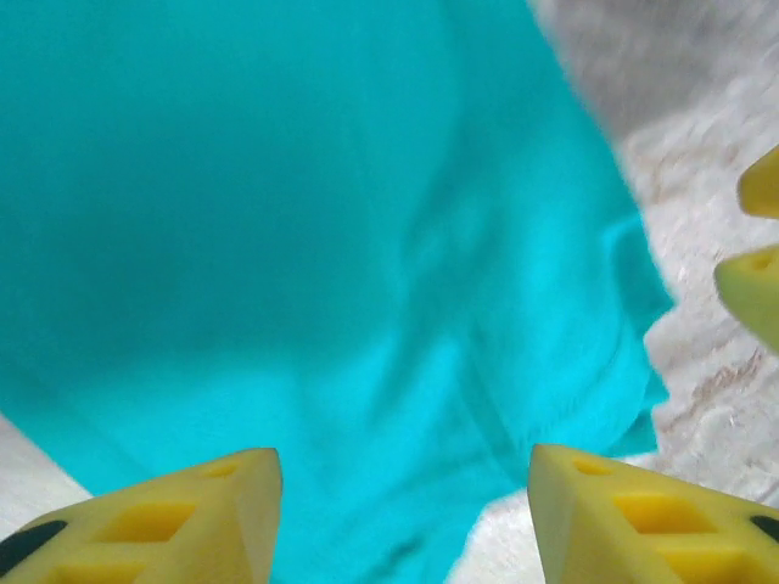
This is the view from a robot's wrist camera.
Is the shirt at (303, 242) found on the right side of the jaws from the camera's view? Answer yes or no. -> no
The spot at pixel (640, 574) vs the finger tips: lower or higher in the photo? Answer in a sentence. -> In the photo, the spot at pixel (640, 574) appears lower than the finger tips.
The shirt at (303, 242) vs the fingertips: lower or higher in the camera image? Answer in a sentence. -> The shirt at (303, 242) is higher in the camera image.
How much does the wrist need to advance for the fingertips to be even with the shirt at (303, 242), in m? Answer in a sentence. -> Only counting the approach direction, the shirt at (303, 242) is forward of the fingertip plane by 0.082 m.
